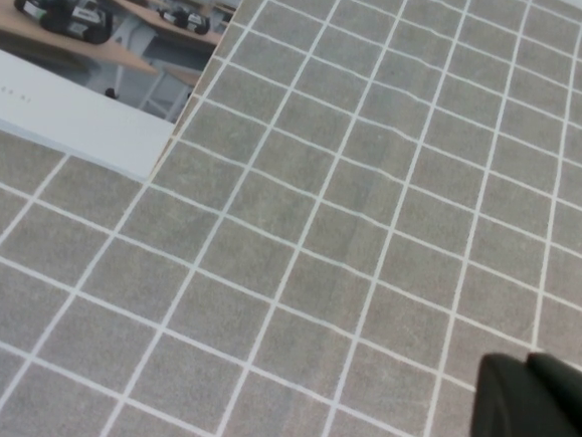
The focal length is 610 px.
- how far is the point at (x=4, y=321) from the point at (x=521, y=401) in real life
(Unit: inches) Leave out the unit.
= 10.7
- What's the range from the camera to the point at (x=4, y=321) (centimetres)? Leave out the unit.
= 30.0
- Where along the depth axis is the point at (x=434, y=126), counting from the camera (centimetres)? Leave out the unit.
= 43.8
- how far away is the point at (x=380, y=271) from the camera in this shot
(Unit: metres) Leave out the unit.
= 0.364
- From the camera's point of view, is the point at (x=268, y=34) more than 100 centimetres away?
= no
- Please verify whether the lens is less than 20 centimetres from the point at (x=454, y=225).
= no
